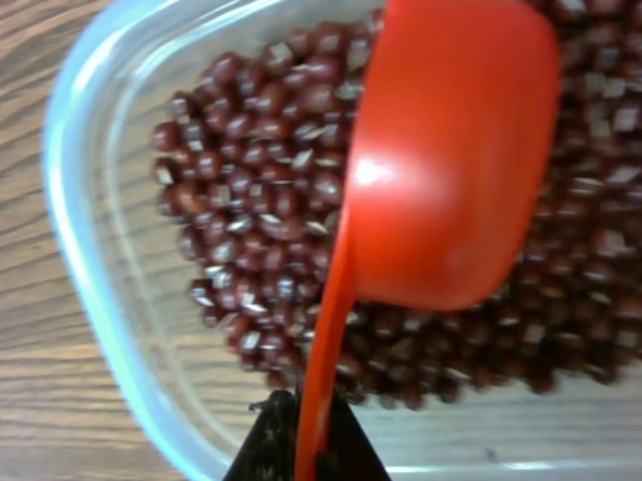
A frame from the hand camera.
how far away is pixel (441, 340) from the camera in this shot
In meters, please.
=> 0.117
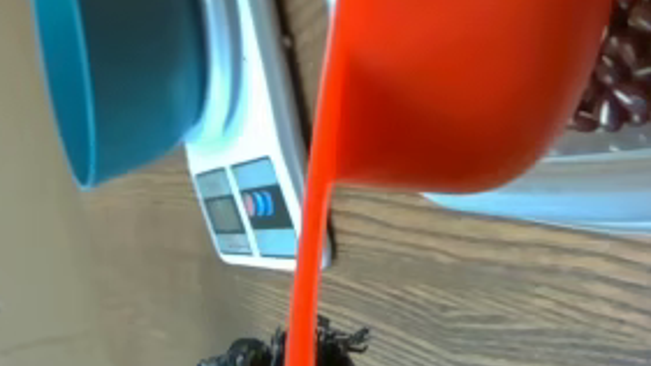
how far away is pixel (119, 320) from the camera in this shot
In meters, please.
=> 1.019
